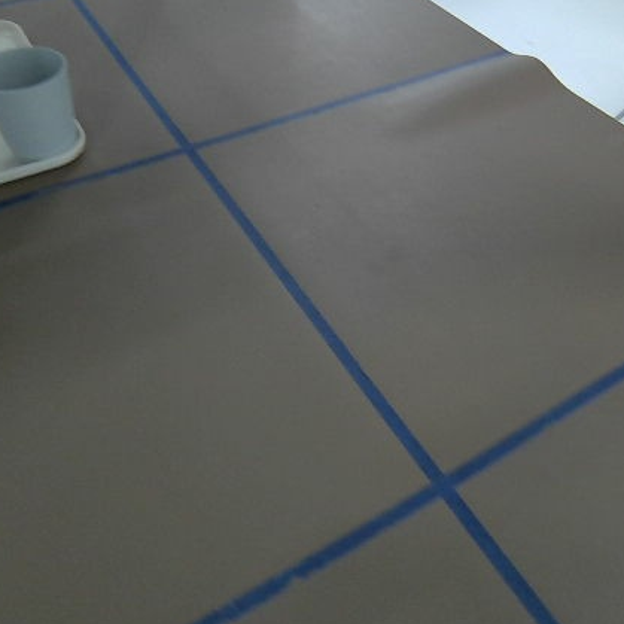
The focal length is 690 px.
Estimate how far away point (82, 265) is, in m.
0.538
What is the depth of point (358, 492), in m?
0.411
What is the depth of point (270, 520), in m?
0.396
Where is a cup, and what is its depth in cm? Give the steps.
Location: (21, 84)
Opposite edges: (11, 49), (47, 157)
Size in the image = sqrt((47 - 11)^2 + (157 - 49)^2) = 114 px
Actual size: about 9.7 cm
Depth = focal length * actual size / size in the image = 690 * 9.7 / 114 = 58.7 cm
